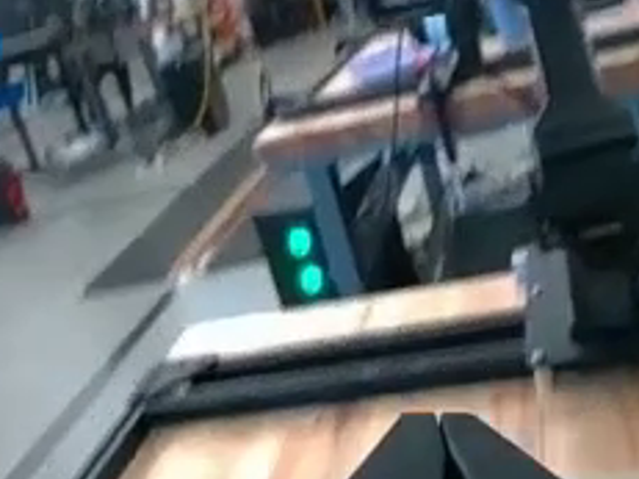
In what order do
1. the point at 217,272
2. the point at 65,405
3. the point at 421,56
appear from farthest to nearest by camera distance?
1. the point at 217,272
2. the point at 65,405
3. the point at 421,56

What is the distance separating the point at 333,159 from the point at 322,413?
1.100m

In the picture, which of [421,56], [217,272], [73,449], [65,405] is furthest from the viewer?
[217,272]

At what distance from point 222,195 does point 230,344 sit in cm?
406.9

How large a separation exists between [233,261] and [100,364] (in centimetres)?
84.2

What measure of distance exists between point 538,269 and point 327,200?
1.084 metres

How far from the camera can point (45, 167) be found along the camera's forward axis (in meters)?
5.770

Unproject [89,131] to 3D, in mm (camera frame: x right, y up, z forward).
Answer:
(-1389, 648, 5582)

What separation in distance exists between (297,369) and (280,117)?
3.891 feet

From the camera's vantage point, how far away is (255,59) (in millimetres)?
5414

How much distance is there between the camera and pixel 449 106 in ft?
5.332

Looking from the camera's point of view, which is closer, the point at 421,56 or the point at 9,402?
the point at 421,56

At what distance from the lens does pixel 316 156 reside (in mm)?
1721

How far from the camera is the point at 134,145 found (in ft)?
18.502

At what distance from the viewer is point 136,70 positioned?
545.1 cm

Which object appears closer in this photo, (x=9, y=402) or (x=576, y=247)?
(x=576, y=247)

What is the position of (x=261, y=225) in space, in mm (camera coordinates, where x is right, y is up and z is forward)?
(-166, 37, 2629)

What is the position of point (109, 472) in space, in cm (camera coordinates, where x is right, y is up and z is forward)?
(-15.2, -16.9, 64.8)

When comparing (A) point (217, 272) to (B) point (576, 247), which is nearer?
(B) point (576, 247)

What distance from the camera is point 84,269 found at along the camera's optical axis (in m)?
4.324

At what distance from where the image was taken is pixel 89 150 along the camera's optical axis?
18.589 ft

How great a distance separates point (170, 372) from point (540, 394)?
0.316 m

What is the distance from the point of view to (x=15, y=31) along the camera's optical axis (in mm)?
5345
